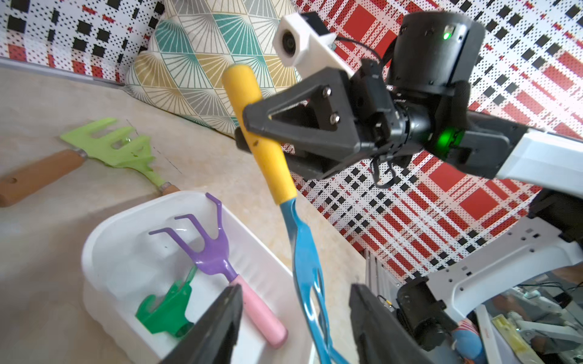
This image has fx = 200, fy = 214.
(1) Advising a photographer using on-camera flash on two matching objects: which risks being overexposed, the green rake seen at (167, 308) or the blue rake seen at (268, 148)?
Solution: the blue rake
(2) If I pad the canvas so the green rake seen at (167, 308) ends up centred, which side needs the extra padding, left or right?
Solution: left
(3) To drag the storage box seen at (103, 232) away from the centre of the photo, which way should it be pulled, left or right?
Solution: left
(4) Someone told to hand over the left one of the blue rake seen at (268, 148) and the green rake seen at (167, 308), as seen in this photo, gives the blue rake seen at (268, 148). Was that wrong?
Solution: yes
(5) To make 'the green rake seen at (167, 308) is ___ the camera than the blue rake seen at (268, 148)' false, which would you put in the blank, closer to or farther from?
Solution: closer to
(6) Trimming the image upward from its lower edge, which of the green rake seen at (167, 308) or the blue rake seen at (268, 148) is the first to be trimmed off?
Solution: the green rake
